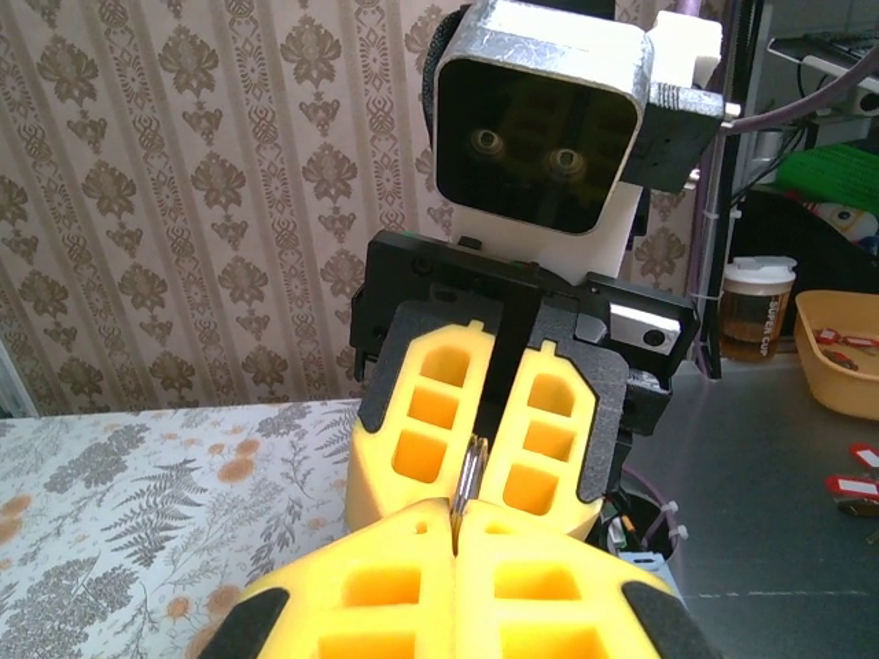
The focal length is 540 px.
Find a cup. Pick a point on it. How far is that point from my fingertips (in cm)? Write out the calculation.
Where the fingertips would meet: pixel (454, 526), depth ≈ 9.4 cm
Cup: pixel (758, 282), depth ≈ 69.8 cm
Ahead = object depth - fingertip depth = 69.8 - 9.4 = 60.4 cm
Right of the fingertips ≈ 41.2 cm
Down from the fingertips ≈ -9.8 cm
Distance = sqrt(ahead^2 + right^2 + down^2) = sqrt(60.4^2 + 41.2^2 + (-9.8)^2) = 73.8 cm
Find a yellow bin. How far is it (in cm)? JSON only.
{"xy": [841, 371], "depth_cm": 60.1}
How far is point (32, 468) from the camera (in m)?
0.647
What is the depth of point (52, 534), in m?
0.548
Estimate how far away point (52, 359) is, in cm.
78.6
